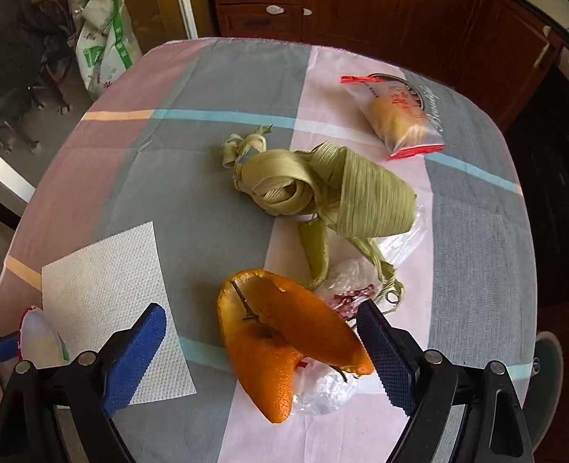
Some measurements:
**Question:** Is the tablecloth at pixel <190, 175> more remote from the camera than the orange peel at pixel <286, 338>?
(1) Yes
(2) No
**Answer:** 1

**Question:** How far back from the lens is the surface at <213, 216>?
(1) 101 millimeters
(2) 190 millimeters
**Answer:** 2

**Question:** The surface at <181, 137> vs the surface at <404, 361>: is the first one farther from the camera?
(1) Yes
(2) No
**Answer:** 1

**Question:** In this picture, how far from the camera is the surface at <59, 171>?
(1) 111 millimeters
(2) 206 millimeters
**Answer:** 2

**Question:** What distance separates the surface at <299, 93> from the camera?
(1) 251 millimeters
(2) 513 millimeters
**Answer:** 1

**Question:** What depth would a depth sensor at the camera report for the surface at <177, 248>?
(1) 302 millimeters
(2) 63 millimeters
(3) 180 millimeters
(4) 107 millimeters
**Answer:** 3

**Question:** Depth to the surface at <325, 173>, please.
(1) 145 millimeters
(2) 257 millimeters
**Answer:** 1

